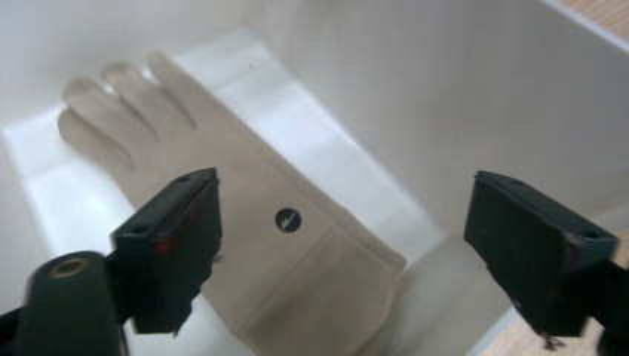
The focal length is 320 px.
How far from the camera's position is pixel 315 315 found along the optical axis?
167mm

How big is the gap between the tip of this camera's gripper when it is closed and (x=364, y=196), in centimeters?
10.8

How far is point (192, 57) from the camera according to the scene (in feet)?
0.90

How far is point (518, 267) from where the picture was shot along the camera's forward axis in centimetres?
7.7

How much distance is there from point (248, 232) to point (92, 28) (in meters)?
0.18

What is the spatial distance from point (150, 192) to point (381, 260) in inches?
5.40

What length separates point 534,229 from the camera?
0.07 m

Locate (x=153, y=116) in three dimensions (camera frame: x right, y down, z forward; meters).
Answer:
(-0.099, -0.038, 0.196)

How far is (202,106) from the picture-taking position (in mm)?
203

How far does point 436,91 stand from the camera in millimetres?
163

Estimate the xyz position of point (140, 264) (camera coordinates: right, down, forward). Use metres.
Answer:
(-0.035, 0.017, 0.065)

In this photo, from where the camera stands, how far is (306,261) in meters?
0.18

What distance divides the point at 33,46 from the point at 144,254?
0.752 ft

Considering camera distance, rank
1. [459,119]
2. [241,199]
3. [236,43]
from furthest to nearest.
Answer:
[236,43]
[241,199]
[459,119]

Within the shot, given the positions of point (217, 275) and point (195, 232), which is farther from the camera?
point (217, 275)

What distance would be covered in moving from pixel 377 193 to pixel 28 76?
0.819 feet

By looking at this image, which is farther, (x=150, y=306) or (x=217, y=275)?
(x=217, y=275)

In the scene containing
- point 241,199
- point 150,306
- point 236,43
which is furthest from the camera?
point 236,43

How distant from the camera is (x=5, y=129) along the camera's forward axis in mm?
230

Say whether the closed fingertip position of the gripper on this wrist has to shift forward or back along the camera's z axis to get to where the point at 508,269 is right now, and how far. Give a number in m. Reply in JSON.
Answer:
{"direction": "back", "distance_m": 0.033}

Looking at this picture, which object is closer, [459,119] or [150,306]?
[150,306]

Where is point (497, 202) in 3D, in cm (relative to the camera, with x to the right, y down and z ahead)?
(4.8, 0.6, 8.3)

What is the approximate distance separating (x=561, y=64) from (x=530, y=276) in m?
0.09

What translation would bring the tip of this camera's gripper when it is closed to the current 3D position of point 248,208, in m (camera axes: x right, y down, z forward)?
(-0.047, 0.010, 0.070)

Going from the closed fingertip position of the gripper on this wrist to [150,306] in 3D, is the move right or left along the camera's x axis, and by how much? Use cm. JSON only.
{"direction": "left", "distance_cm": 4.4}

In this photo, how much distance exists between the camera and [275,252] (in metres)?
0.18

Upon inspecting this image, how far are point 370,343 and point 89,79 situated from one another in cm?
24.1
